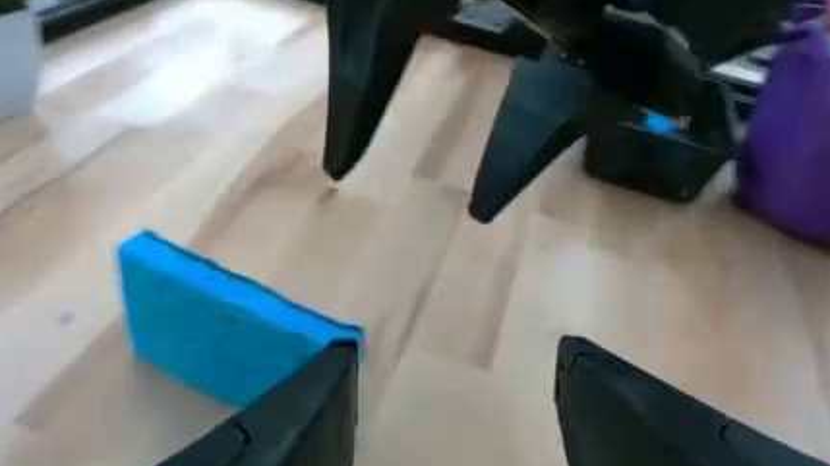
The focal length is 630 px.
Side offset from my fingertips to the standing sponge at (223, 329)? 80 millimetres to the left
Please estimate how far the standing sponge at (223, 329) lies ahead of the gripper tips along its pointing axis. 119 millimetres
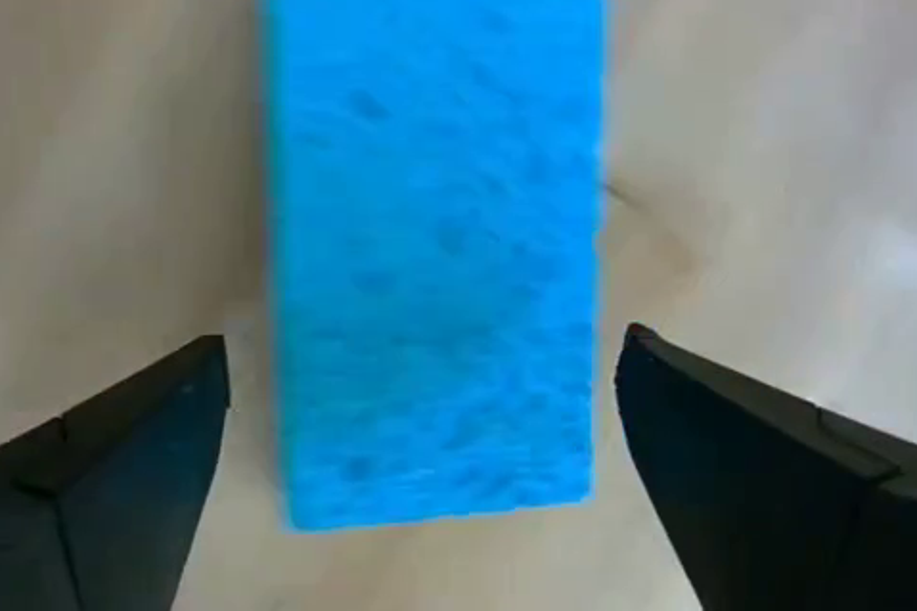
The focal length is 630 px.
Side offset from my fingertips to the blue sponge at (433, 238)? 1 millimetre to the left
